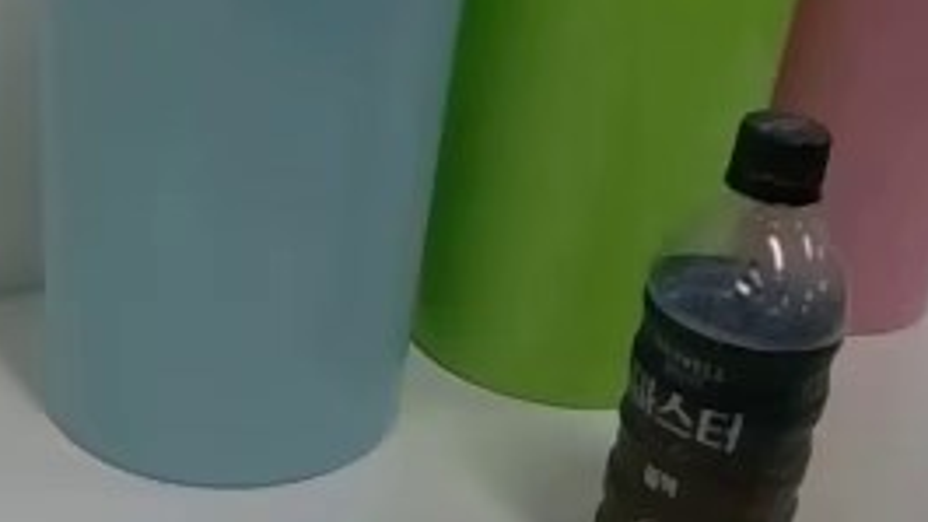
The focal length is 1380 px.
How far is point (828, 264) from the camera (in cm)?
42.2
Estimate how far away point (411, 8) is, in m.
0.441
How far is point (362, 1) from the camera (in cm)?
42.6
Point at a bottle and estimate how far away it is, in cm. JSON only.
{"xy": [737, 352], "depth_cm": 40.4}
